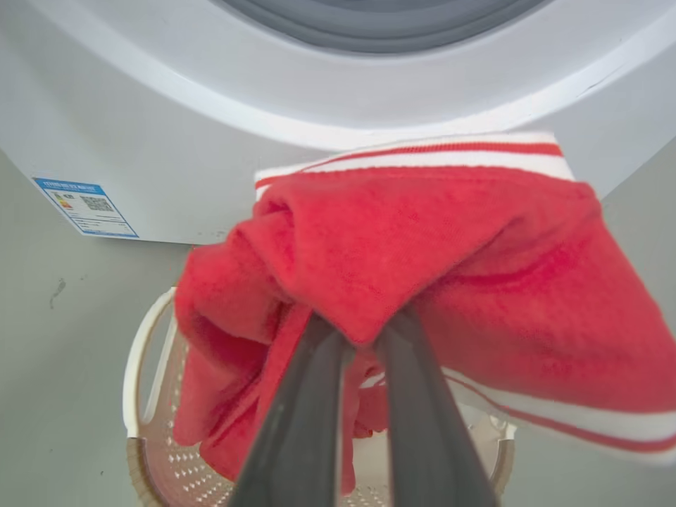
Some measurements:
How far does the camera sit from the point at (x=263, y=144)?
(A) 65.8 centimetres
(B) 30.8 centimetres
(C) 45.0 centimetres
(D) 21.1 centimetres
B
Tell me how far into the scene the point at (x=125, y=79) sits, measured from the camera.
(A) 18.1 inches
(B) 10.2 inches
B
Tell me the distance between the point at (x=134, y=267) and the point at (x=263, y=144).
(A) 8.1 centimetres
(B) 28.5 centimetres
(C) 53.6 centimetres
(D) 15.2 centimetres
B
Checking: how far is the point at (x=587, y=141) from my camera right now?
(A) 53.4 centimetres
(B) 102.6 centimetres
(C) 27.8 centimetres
C
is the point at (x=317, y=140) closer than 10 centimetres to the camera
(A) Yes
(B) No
B
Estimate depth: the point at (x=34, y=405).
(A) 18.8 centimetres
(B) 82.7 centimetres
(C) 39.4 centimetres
C
